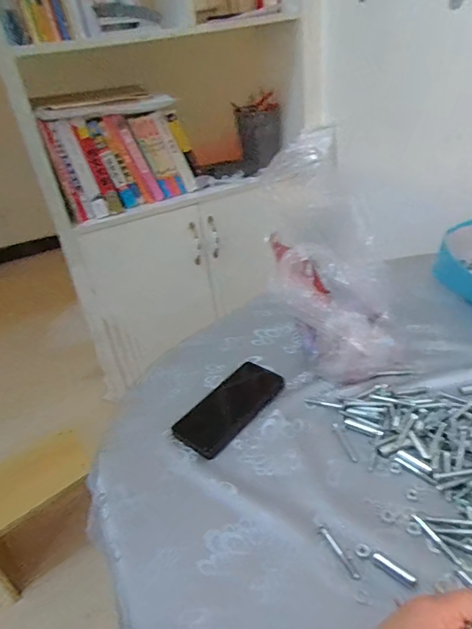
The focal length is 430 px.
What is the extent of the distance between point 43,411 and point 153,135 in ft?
3.86

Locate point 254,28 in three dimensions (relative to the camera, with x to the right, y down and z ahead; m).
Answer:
(0.051, -0.797, 1.199)

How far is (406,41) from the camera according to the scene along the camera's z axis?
3.281 ft

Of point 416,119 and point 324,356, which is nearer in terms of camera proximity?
point 324,356

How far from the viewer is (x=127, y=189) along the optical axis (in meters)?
1.20

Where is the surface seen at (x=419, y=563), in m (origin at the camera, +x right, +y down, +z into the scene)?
(0.174, 0.237, 0.409)

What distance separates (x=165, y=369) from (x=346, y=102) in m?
0.99

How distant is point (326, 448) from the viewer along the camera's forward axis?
53.2cm

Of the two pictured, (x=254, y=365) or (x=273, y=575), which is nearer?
(x=273, y=575)

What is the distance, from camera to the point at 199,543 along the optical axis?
1.475ft

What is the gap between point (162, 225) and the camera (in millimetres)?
1287

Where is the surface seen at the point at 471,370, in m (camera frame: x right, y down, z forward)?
(0.339, 0.081, 0.621)

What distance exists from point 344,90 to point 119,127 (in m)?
0.64

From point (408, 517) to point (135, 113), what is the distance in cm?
111.5

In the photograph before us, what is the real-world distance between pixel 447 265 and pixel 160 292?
0.97m

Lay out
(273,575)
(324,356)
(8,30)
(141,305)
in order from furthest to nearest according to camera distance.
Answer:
(141,305)
(8,30)
(324,356)
(273,575)

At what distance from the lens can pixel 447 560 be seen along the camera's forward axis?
0.41 m

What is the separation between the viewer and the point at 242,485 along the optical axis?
0.50 meters

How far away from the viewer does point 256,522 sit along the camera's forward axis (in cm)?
46.0

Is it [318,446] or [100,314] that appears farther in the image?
[100,314]

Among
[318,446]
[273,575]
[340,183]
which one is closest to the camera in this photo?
[273,575]

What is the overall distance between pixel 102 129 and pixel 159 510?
99.3 centimetres

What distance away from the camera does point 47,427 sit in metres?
1.75
